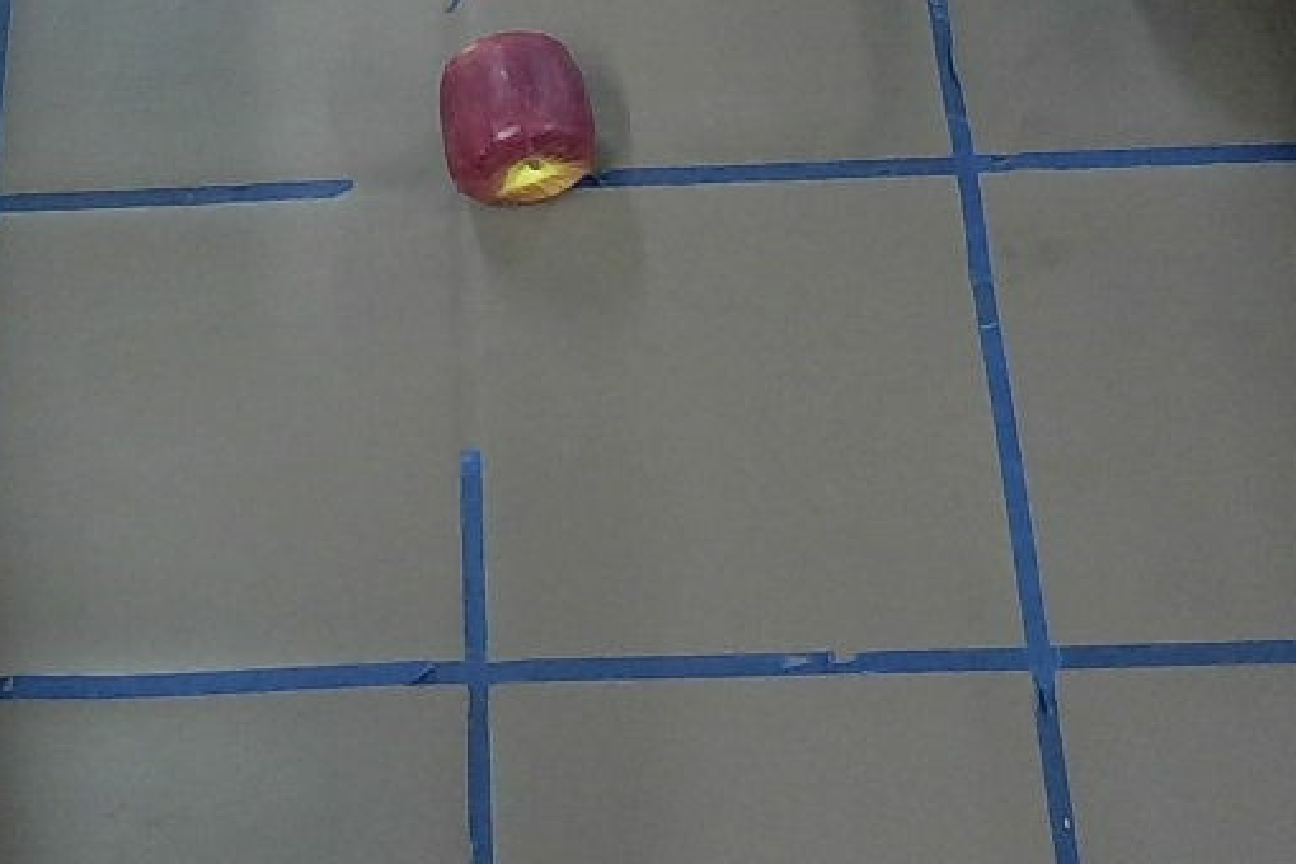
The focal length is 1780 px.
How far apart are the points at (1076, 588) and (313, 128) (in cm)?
42.0
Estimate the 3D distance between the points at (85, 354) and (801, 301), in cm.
34.6
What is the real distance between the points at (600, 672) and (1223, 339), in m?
0.332
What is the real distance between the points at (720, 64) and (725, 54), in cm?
0.6
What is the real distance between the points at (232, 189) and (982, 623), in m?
0.408
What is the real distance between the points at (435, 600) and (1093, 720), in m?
0.289
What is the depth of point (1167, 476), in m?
0.804
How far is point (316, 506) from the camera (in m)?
0.824
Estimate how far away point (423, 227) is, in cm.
87.4
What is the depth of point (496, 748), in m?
0.772
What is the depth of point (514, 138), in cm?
82.5
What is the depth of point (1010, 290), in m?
0.844
